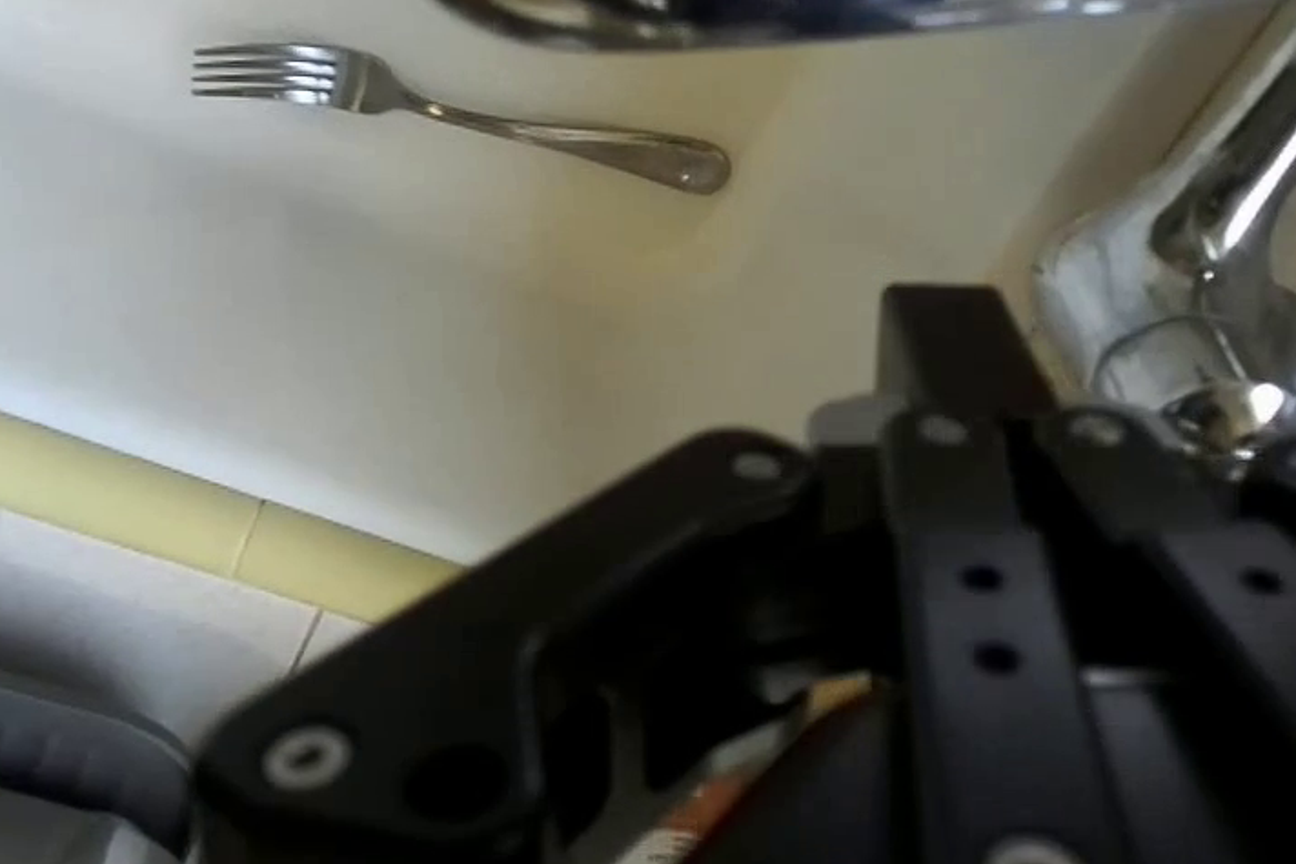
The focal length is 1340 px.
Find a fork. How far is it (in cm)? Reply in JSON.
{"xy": [283, 71], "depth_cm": 52.7}
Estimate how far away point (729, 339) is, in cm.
56.7
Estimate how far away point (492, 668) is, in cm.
9.4
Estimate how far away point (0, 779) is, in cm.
40.9
